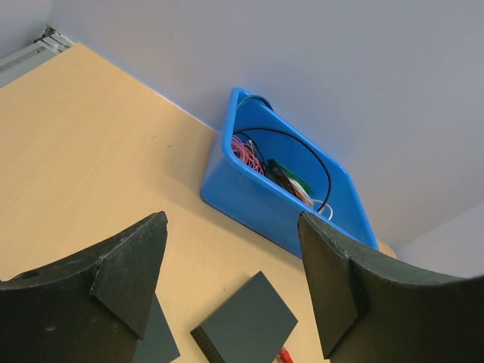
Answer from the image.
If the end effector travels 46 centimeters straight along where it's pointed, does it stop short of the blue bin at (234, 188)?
No
